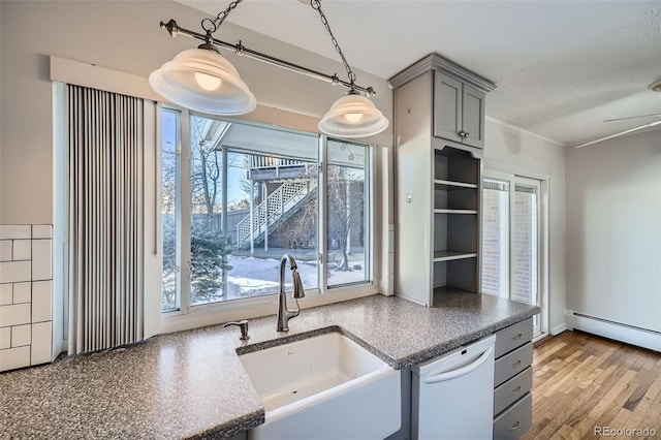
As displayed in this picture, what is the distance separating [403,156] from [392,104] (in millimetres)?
418

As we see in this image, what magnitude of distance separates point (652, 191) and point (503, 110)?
212 cm

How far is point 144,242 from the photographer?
50.8 inches

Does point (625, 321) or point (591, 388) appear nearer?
point (591, 388)

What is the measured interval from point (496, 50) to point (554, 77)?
68 centimetres

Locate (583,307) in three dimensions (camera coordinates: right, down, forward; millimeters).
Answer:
(3235, 1118, 3602)

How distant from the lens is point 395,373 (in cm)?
117

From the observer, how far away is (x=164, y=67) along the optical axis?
88 centimetres

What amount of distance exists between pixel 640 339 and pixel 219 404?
4.55 m

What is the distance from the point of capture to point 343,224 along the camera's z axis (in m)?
2.03

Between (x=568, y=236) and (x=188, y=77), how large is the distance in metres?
4.59

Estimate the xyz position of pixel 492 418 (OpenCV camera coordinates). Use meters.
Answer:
(0.88, 1.08, 1.53)

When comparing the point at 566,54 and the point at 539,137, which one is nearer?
the point at 566,54

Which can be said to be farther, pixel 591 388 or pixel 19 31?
pixel 591 388

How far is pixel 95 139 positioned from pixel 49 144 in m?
0.15

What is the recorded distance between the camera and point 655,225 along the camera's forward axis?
10.0 ft

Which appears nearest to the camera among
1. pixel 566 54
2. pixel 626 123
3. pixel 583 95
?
pixel 566 54

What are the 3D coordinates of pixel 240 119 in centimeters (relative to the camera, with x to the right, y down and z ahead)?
(-50, -56, 155)

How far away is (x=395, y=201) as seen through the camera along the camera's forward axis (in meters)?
2.10

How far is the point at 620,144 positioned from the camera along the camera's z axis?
3283mm

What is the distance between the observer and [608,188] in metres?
3.38

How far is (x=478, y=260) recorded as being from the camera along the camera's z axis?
214 centimetres

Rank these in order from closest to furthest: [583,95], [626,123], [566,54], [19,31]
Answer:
[19,31] < [566,54] < [583,95] < [626,123]
